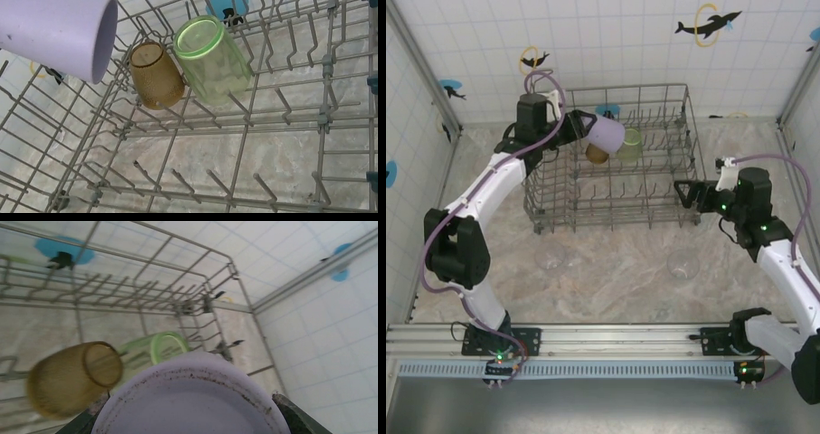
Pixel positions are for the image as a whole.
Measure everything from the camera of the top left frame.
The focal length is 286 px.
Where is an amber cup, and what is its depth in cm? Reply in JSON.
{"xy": [157, 74], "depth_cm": 38.7}
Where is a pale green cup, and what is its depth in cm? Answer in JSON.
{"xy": [212, 58], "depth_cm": 33.0}
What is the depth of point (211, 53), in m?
0.33
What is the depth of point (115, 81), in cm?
59.0
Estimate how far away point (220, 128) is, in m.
0.42
